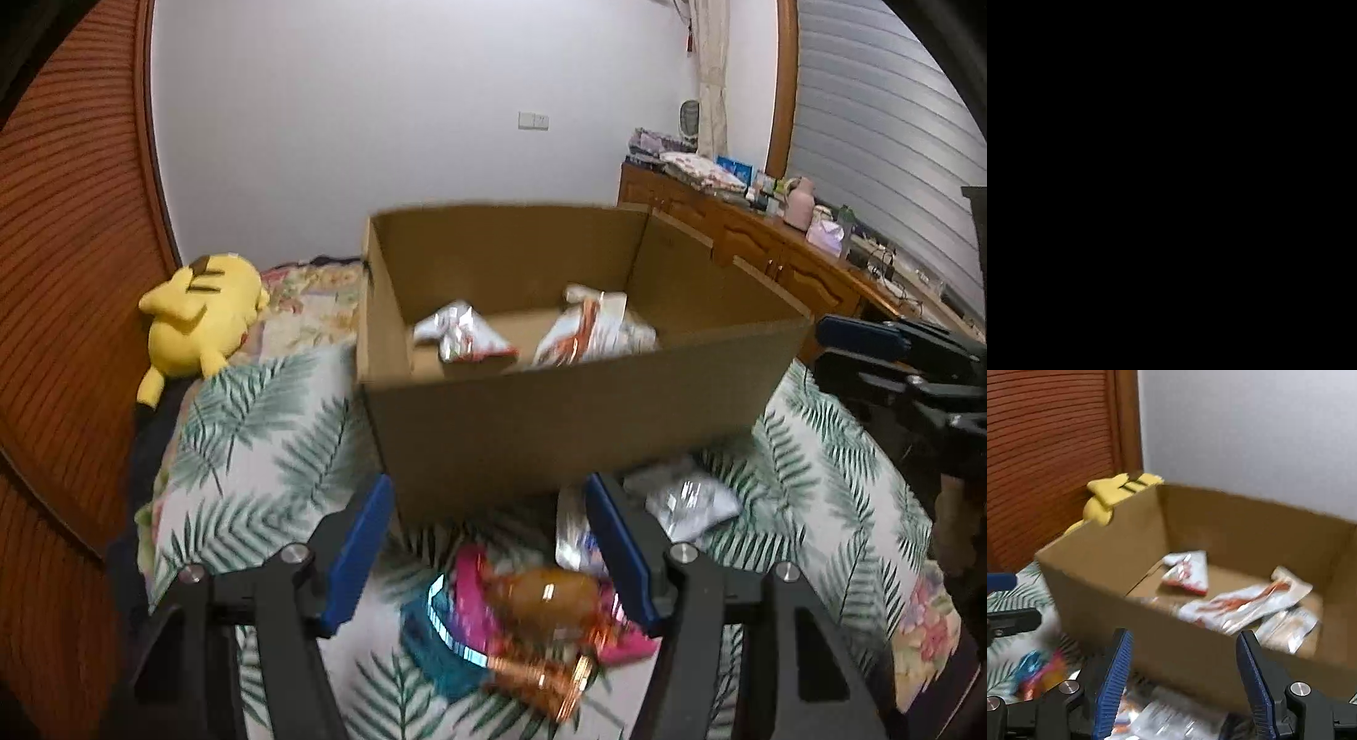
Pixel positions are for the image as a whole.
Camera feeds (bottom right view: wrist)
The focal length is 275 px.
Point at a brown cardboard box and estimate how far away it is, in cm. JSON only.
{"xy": [1191, 648], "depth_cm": 19.6}
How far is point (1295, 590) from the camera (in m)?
0.354
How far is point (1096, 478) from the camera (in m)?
1.072
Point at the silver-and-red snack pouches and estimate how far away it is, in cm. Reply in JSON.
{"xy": [1186, 574], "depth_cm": 40.8}
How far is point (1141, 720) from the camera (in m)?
0.217
